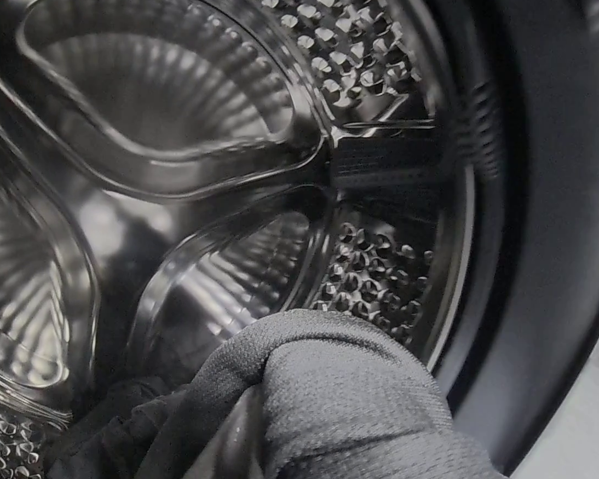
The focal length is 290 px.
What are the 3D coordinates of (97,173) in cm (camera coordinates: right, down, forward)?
(-16.3, -5.4, 19.4)

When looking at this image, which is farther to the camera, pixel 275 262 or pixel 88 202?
pixel 275 262

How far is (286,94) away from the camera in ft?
0.972

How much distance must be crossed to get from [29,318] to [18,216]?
0.327ft

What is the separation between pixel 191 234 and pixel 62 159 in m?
0.131

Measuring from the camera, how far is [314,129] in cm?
32.5

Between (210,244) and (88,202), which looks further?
(210,244)

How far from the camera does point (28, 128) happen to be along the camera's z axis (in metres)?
0.158

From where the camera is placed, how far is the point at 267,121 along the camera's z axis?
0.303 meters

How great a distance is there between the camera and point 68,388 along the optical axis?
0.231 m

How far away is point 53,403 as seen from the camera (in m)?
0.225

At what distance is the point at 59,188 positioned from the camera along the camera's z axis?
0.180 m

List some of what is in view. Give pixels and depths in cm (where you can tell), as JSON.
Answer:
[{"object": "cloth", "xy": [360, 430]}, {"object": "steel drum", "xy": [114, 92], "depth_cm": 19.4}]

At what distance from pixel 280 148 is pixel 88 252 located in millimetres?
224

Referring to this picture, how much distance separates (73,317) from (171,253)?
11.3 cm

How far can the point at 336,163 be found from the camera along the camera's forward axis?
0.316 m

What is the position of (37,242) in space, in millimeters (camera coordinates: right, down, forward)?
(-221, 3, 183)
